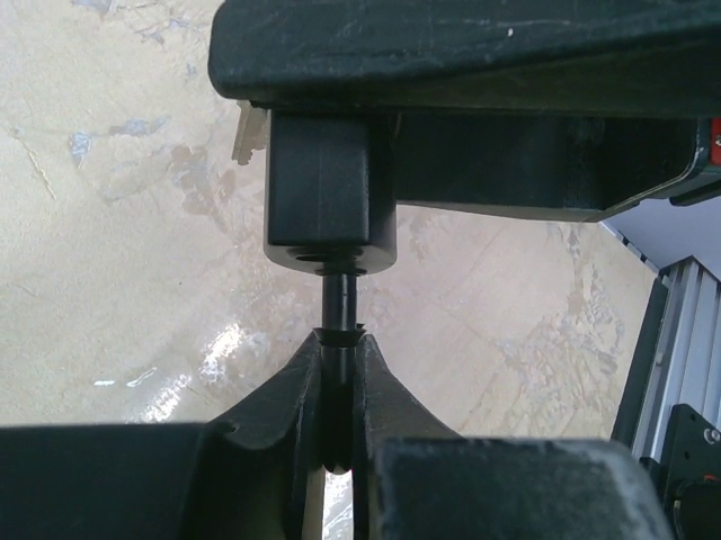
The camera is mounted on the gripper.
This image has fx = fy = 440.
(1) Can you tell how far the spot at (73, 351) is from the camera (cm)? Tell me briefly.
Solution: The spot at (73, 351) sits 24.2 centimetres from the camera.
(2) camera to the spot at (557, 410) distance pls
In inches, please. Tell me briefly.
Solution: The spot at (557, 410) is at a depth of 14.1 inches.
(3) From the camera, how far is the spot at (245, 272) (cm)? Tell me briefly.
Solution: Along the camera's viewing axis, the spot at (245, 272) is 29.9 centimetres out.
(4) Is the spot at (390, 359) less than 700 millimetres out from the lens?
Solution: Yes.
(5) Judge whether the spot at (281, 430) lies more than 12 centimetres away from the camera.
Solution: No.
